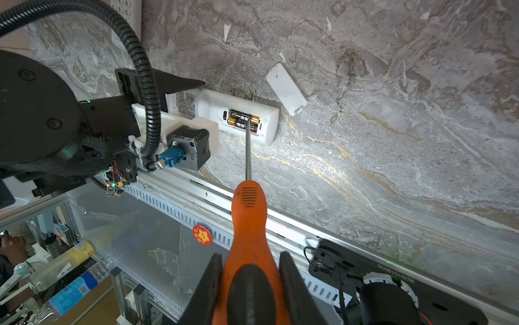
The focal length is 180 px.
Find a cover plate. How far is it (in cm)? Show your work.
Pixel: (286, 88)
Edge pixels: (271, 68), (299, 109)
Apparent span = √((299 − 271)² + (109 − 68)²) = 50 px
True span ≈ 5.9 cm
Distance from the camera = focal length × true span ÷ apparent span = 180 × 5.9 ÷ 50 = 21.2 cm
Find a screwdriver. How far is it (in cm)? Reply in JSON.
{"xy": [248, 213], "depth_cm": 10.2}
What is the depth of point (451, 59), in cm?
16.4
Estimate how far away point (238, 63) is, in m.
0.246
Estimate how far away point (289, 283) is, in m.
0.069
